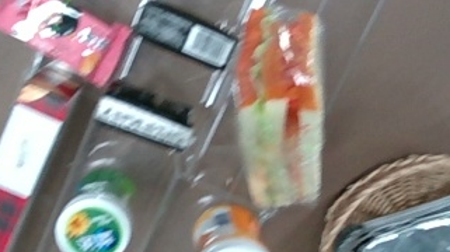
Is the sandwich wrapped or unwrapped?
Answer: The sandwich is wrapped in clear plastic.
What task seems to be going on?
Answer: Picking or sorting packaged groceries.
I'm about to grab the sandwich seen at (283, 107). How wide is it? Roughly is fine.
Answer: 5 centimetres.
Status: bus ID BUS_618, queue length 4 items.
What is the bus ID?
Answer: The bus ID is BUS_618.
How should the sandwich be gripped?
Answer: Gently, without squashing it.
